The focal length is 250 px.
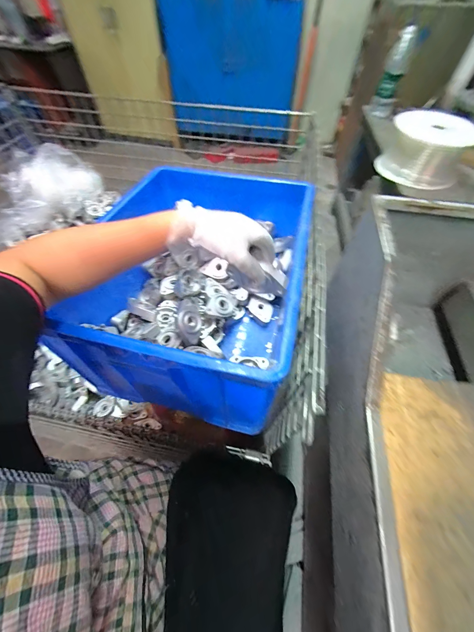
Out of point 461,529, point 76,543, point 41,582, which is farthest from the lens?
point 461,529

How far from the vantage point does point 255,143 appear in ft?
3.42

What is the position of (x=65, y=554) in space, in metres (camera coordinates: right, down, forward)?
(-0.138, 0.192, 0.202)

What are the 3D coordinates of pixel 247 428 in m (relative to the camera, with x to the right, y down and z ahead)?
(0.022, 0.236, 0.528)

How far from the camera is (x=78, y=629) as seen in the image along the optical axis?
0.647 feet

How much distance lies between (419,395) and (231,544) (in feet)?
1.43

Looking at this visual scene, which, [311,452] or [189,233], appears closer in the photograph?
[189,233]

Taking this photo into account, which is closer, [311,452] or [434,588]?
[434,588]

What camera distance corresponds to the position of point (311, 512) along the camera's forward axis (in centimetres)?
89.7

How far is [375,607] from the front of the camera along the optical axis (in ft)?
0.77

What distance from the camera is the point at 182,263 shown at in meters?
0.72

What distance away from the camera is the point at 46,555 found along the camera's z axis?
0.613 feet

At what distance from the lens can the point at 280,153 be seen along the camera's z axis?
1088 mm

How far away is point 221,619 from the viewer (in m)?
0.45

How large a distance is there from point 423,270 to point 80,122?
1.25 meters

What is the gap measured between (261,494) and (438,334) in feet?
1.71

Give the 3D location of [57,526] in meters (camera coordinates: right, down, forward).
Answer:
(-0.147, 0.173, 0.207)

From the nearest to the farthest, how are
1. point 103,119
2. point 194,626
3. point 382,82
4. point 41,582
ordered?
point 41,582 < point 194,626 < point 103,119 < point 382,82

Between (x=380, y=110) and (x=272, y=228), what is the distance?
1.36m

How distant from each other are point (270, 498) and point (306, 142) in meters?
1.23

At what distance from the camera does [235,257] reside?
0.34 m

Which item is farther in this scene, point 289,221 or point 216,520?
point 289,221

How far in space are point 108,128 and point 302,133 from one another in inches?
30.28
